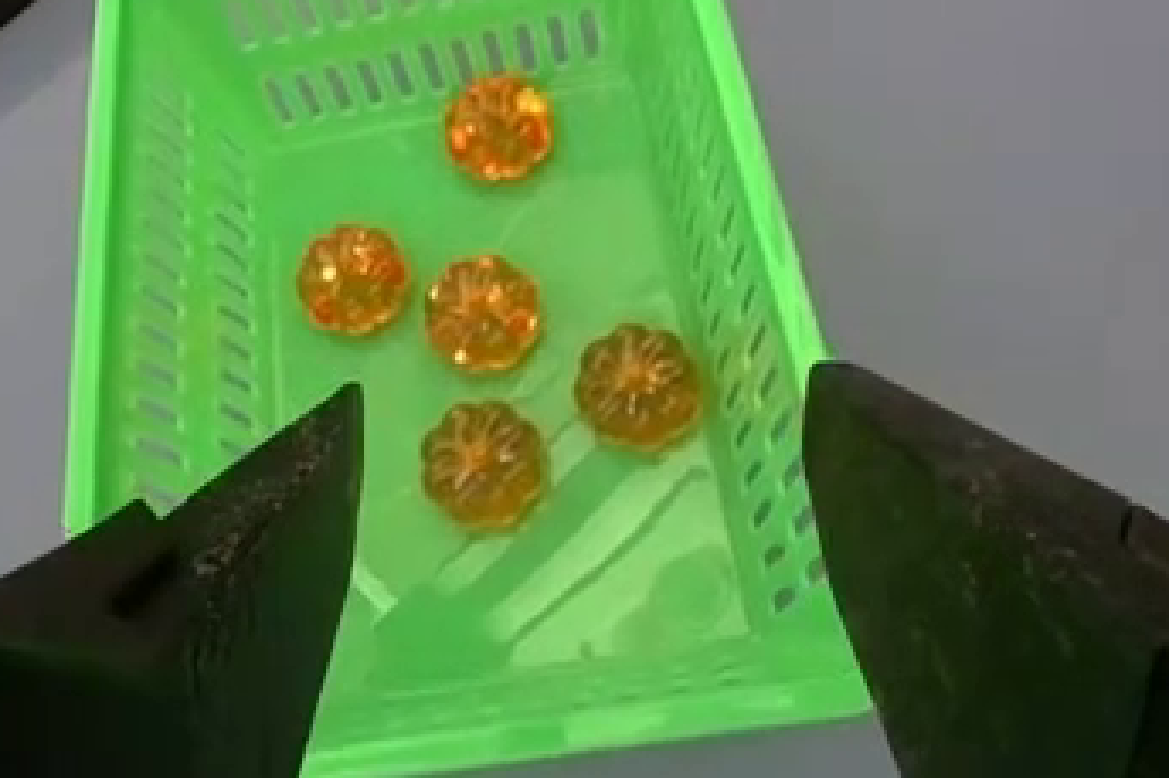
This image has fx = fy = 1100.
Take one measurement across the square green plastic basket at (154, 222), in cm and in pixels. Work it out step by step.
True span ≈ 11.6 cm
Edges: (69, 408), (805, 277)
Apparent span = sqrt((805 - 69)^2 + (408 - 277)^2) = 748 px
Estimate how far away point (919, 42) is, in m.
0.243
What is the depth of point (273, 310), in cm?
23.7
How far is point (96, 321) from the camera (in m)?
0.182
